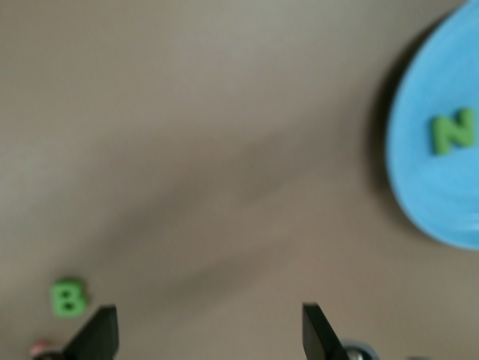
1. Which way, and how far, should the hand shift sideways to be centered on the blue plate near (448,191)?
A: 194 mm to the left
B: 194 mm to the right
B
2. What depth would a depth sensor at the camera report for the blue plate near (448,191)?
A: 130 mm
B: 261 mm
B
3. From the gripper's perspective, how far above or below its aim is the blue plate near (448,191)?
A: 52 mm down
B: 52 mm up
B
